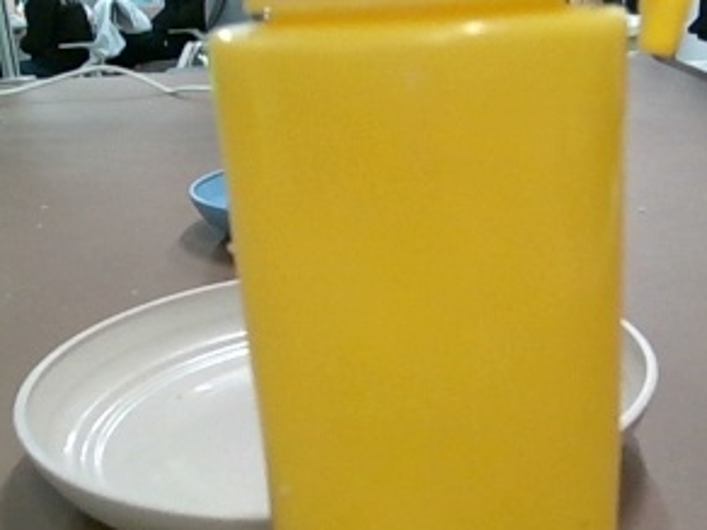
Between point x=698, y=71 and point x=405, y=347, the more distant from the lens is point x=698, y=71.
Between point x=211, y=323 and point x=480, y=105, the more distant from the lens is point x=211, y=323.
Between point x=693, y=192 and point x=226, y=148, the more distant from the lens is point x=693, y=192.
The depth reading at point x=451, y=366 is 0.096 m.
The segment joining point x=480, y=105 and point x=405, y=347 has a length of 0.025 m.
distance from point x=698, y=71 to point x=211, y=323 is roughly 1.161 m
